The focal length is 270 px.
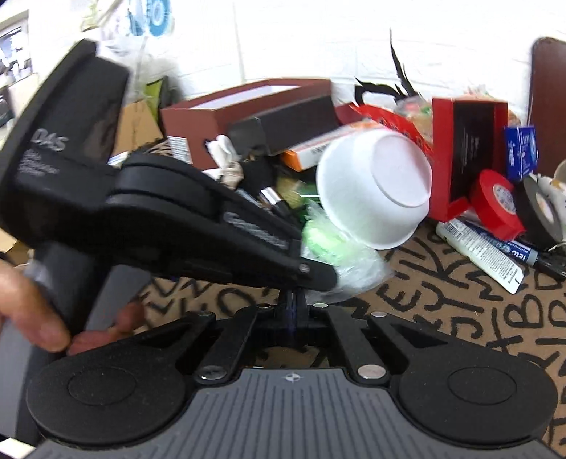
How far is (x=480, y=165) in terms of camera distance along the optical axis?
217 millimetres

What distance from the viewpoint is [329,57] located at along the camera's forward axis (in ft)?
1.48

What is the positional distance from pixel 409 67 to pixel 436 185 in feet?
1.02

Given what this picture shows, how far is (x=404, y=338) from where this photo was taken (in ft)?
0.23

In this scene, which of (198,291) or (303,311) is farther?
(198,291)

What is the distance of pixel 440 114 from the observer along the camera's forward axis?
6.28 inches

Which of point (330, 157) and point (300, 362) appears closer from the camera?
point (300, 362)

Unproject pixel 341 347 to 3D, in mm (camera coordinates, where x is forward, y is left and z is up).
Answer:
(69, -16, -32)

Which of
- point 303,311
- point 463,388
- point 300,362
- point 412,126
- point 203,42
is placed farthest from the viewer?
point 203,42

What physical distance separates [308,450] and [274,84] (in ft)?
2.13

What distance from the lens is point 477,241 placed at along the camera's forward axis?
0.665 ft

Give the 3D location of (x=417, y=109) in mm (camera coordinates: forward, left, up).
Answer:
(247, -144, 130)

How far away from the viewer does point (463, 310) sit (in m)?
0.17

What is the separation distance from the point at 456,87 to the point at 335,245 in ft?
1.18

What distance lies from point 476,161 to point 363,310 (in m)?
0.18

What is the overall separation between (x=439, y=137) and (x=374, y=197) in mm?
69

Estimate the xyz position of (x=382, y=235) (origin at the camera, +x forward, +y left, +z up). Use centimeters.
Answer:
(21.6, -8.3, -0.5)

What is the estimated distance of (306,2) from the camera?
404 mm

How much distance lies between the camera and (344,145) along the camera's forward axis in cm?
21.9

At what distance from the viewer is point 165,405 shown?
4.3 centimetres

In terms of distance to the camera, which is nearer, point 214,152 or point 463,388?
point 463,388

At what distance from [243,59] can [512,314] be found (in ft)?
2.37

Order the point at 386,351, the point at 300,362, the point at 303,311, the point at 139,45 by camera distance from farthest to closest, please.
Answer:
1. the point at 139,45
2. the point at 300,362
3. the point at 303,311
4. the point at 386,351
